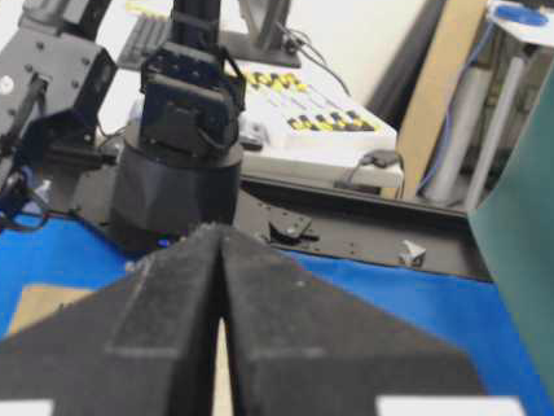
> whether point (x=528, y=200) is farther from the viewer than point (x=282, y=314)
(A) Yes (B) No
A
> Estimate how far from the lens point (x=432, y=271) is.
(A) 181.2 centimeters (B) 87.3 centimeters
B
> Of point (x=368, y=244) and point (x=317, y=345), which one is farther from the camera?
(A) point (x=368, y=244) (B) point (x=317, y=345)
A
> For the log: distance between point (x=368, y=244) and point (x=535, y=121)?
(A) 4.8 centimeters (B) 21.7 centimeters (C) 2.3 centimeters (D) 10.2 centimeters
B
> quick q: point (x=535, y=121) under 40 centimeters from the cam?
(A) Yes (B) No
B
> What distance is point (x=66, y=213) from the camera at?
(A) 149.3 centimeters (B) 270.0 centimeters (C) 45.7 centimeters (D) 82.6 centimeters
D
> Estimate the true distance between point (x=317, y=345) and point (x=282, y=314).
1.2 centimeters.
